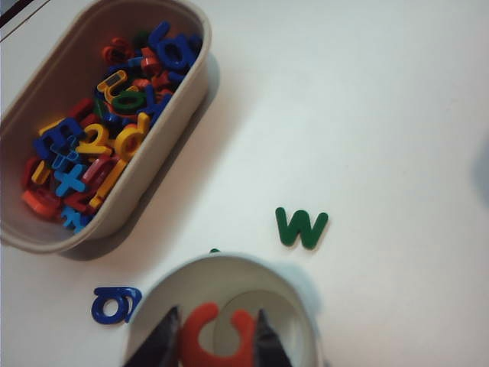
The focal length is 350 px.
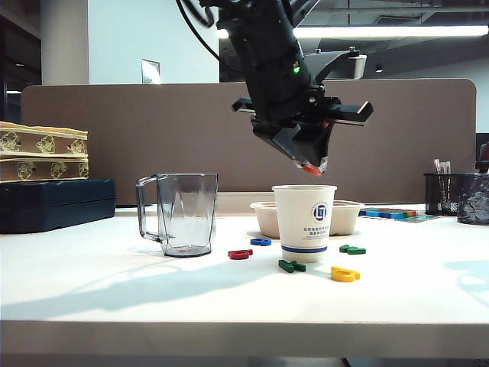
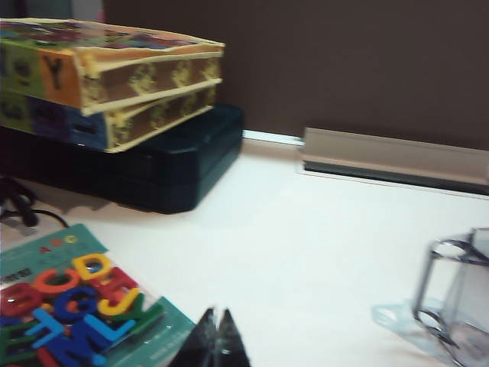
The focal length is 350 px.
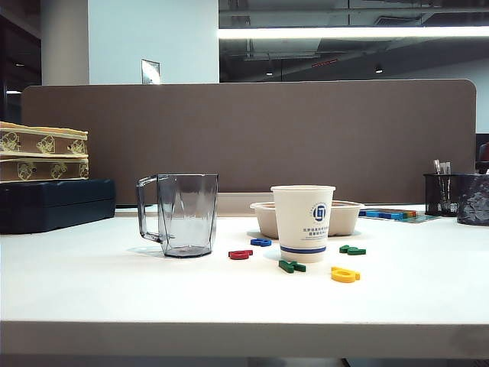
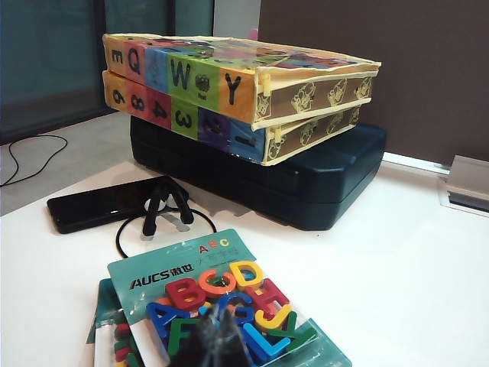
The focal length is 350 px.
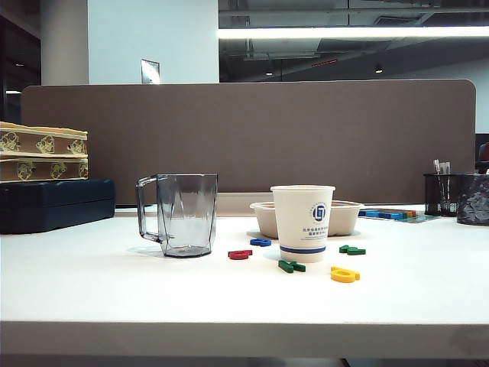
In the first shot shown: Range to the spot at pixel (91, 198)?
24 centimeters
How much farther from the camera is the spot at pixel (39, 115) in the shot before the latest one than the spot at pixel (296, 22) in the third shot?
160 centimeters
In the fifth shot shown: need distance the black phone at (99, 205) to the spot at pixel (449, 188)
57 centimeters
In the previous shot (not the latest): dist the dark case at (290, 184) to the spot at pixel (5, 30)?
222 centimeters
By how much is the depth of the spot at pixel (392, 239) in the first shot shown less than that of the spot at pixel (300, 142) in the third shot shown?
54 centimeters
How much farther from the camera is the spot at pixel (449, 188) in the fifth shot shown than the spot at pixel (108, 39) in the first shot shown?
35 centimeters
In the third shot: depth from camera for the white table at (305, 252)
41 centimeters
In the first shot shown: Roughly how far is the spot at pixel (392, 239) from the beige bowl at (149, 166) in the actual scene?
15 centimeters
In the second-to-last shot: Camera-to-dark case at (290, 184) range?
43 centimeters
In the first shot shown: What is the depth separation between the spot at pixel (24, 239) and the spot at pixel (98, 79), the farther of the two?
7 centimeters
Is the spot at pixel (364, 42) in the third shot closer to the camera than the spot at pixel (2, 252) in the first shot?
Nope
